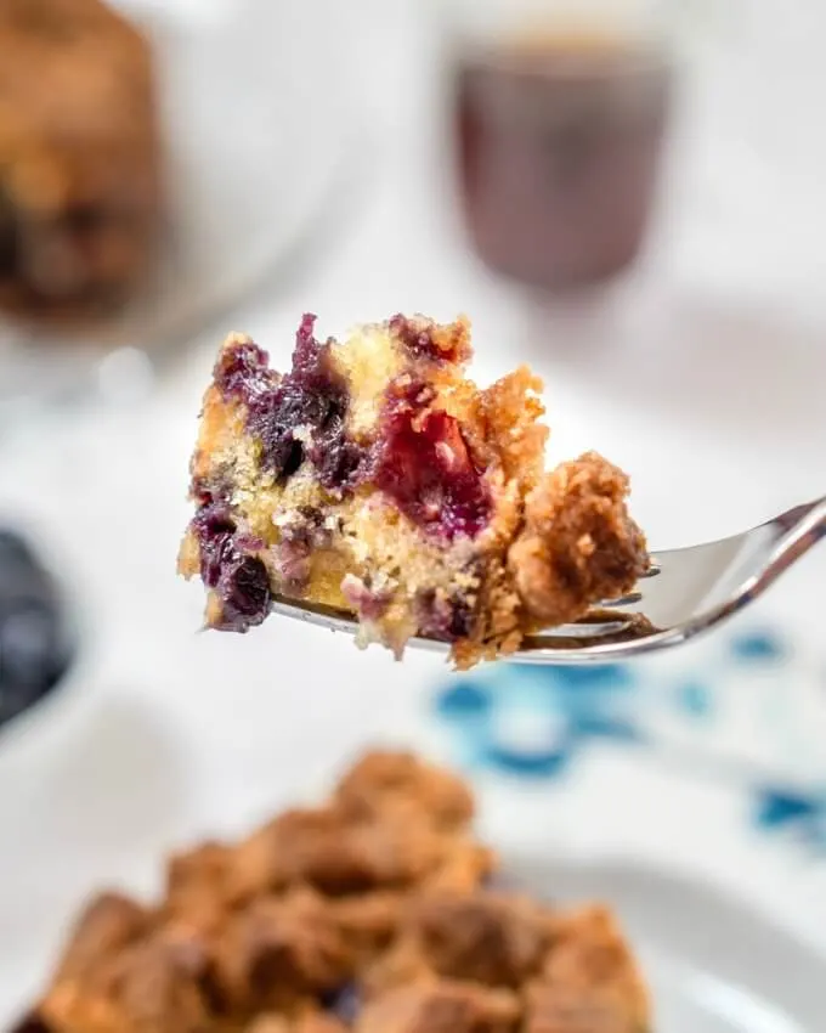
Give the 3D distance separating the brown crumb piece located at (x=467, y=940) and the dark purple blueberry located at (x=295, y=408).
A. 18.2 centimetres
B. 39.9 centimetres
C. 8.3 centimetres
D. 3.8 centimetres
C. 8.3 centimetres
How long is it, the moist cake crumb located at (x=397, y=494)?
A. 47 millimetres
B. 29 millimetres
A. 47 millimetres
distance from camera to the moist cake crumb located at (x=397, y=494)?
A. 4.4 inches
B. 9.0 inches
B. 9.0 inches
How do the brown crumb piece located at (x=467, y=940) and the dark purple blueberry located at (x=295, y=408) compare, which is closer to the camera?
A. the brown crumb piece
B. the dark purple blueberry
B. the dark purple blueberry
